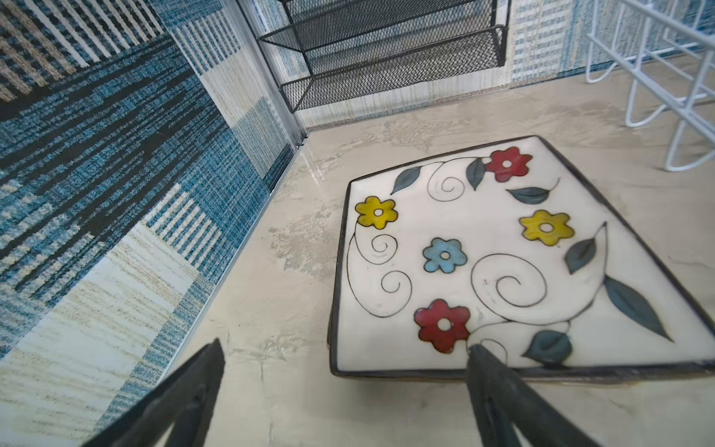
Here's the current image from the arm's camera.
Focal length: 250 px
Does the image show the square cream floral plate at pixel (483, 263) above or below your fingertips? above
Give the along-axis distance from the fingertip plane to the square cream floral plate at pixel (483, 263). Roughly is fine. around 10 centimetres
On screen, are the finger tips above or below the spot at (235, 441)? above
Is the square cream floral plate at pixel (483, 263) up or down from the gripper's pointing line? down
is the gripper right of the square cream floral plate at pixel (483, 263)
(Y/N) N
